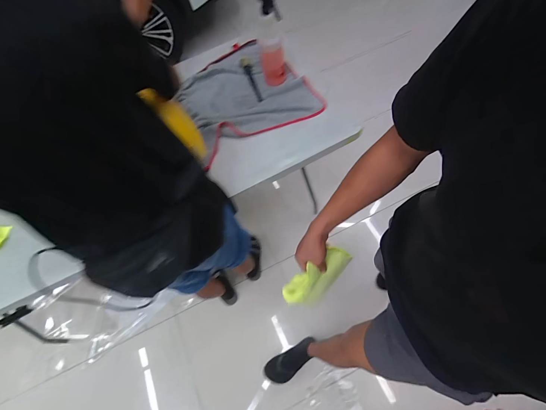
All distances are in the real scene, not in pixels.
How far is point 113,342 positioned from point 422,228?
5.318ft

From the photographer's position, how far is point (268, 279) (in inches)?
58.19

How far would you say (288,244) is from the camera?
152.2cm

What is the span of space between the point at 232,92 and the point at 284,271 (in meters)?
0.964

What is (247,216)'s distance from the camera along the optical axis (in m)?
1.453

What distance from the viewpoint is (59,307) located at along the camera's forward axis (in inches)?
55.15

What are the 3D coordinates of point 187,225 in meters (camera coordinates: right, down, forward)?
(-0.182, 0.043, 0.567)

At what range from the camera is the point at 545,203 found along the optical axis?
0.389 meters

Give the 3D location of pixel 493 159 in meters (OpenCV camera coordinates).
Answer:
(0.336, -0.069, 0.407)

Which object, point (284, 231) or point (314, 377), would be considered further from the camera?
point (284, 231)

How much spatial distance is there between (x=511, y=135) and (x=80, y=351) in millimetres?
1880

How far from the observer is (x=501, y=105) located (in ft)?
1.207

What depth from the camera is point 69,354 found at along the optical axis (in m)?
1.373

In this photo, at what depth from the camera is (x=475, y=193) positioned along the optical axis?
426mm

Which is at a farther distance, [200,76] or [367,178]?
[200,76]

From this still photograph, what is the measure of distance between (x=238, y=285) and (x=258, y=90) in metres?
0.963

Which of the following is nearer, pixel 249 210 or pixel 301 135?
pixel 301 135

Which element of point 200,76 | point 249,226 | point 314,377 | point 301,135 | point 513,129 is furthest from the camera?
point 249,226

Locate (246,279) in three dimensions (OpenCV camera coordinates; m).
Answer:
(-0.142, 0.403, 1.443)

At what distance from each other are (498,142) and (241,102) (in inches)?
31.70

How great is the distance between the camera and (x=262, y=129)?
953mm

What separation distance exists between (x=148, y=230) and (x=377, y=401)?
3.998ft

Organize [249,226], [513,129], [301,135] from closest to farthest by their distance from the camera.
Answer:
[513,129], [301,135], [249,226]
